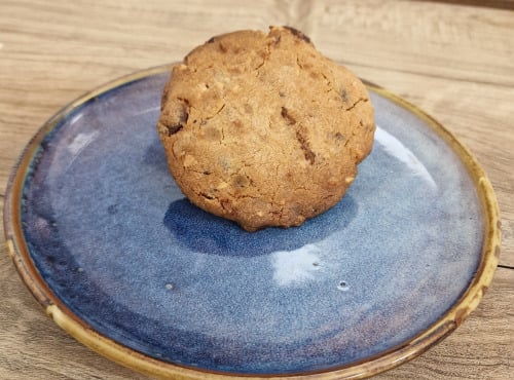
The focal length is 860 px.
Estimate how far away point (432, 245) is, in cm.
31.3
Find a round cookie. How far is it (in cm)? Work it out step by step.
Location: (264, 127)
Opposite edges: (161, 109), (369, 148)
Size in the image = √((369 - 161)² + (148 - 109)²) = 212 px
Real size ≈ 7.7 cm
Depth = focal length · real size / size in the image = 860 · 7.7 / 212 = 31.2 cm
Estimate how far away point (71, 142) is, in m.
0.348
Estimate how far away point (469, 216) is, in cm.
32.2
